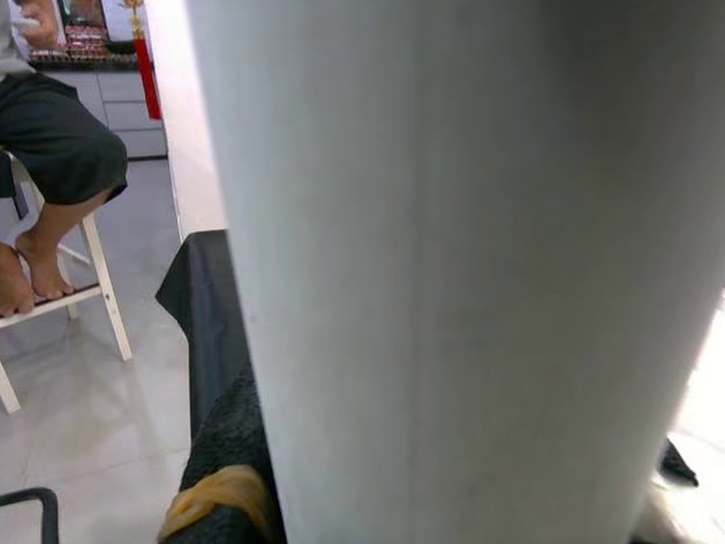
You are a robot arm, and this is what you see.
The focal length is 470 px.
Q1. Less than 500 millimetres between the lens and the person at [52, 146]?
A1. No

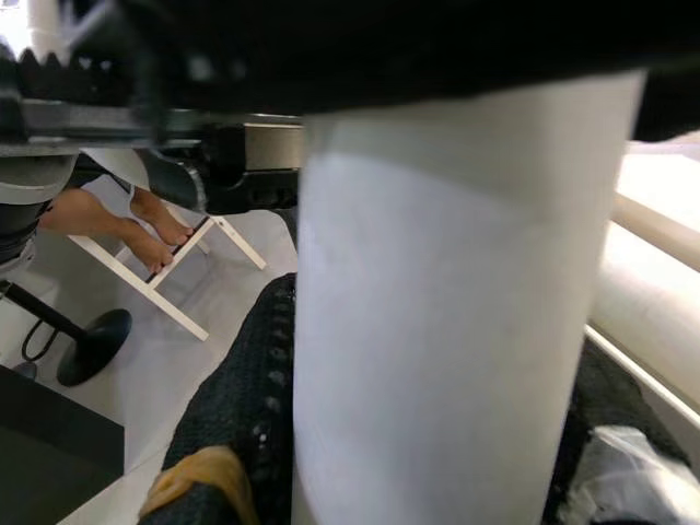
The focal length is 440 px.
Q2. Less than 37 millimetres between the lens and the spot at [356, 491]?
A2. No

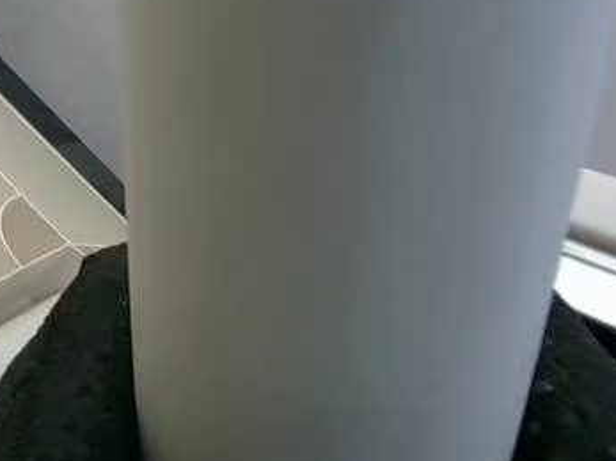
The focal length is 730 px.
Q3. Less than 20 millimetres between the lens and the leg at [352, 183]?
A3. No

